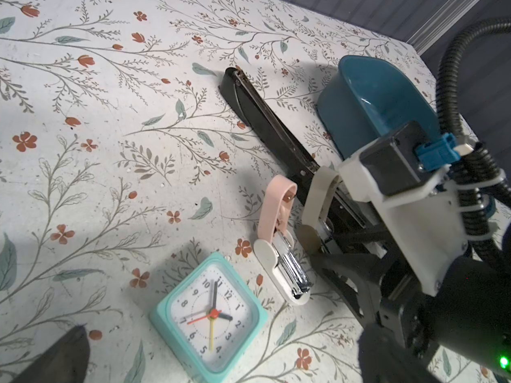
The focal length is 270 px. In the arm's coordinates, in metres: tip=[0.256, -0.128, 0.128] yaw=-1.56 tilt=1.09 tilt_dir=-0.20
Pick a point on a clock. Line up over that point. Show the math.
Clock: at (208, 319)
Where the gripper would land: (157, 359)
Offset right in the image: about 0.027 m
Offset up in the image: about 0.021 m
Image right, in the arm's axes = (cos(yaw), sin(yaw)) = (cos(-1.56), sin(-1.56)) = (0.011, -1.000)
Image up, in the arm's axes = (-sin(yaw), cos(yaw)) = (1.000, 0.011)
Move = offset right * image right + offset up * image up = 0.027 * (0.011, -1.000) + 0.021 * (1.000, 0.011) = (0.021, -0.027) m
Target = tip + move = (0.256, -0.128) + (0.021, -0.027) = (0.277, -0.155) m
Length of the move = sqrt(0.021^2 + (-0.027)^2) = 0.034 m
Lined up before moving (within 0.02 m)? 0.034 >= 0.02, so no
